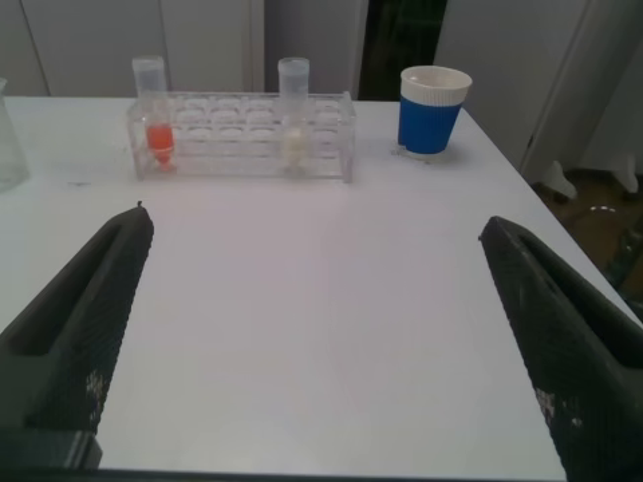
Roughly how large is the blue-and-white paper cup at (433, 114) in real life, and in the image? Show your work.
Physical span: about 10.3 cm
Edges: (432, 152), (436, 65)
Span in pixels = sqrt((436 - 432)^2 + (152 - 65)^2) = 87 px
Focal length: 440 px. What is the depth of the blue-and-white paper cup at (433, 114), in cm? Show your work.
Distance from the camera = focal length * physical span / span in pixels = 440 * 10.3 / 87 = 52.1 cm
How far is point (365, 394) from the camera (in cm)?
28.2
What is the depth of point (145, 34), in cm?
127.2
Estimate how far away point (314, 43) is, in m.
1.192
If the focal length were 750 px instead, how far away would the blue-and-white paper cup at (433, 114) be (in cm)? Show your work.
Distance from the camera = focal length * physical span / span in pixels = 750 * 10.3 / 87 = 88.8 cm
